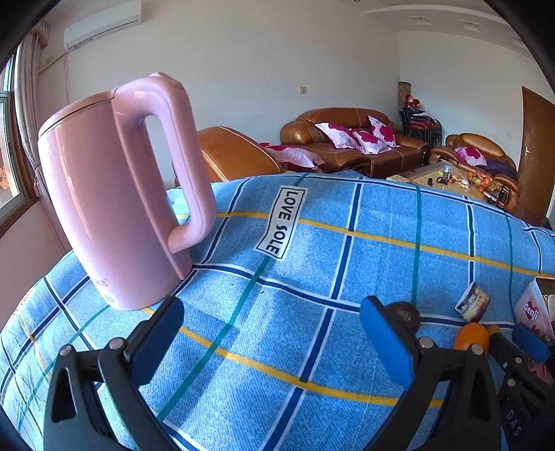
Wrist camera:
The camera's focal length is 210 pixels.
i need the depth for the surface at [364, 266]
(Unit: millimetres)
194 millimetres.
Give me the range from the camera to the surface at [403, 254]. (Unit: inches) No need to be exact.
7 inches.
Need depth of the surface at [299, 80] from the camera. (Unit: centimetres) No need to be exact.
197 centimetres.
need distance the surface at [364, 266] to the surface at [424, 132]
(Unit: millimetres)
3708 millimetres.
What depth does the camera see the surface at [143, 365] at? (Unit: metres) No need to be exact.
0.06 metres.
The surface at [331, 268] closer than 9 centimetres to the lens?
No.
